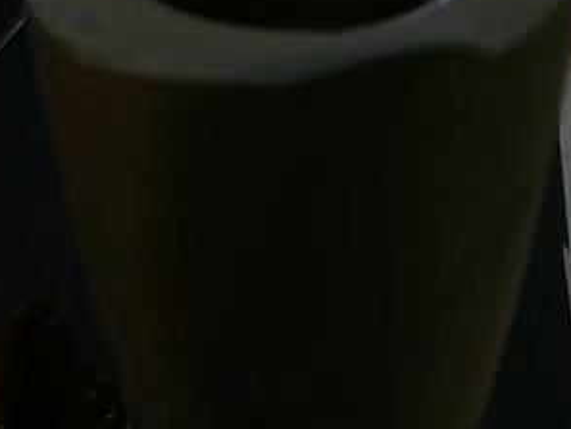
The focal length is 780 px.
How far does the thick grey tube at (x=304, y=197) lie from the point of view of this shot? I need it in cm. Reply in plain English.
The depth of the thick grey tube at (x=304, y=197) is 4.2 centimeters.

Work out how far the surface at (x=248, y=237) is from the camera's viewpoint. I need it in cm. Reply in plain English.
In camera coordinates, the surface at (x=248, y=237) has a depth of 4.3 centimeters.

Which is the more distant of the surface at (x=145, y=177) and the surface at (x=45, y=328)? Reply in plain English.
Ranking the surface at (x=145, y=177) and the surface at (x=45, y=328) by depth, the farther comes out as the surface at (x=45, y=328).

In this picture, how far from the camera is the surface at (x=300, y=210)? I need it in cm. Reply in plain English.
The photo places the surface at (x=300, y=210) at a depth of 4.2 centimeters.

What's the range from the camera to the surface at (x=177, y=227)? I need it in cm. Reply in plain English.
Along the camera's viewing axis, the surface at (x=177, y=227) is 4.4 centimeters out.

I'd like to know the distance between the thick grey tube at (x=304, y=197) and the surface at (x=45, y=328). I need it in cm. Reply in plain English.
The thick grey tube at (x=304, y=197) and the surface at (x=45, y=328) are 54.1 centimeters apart.

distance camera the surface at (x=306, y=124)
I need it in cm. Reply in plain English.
The camera sees the surface at (x=306, y=124) at a depth of 4.0 centimeters.

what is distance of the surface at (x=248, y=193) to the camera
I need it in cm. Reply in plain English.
Measured from the camera, the surface at (x=248, y=193) is 4.2 centimeters away.

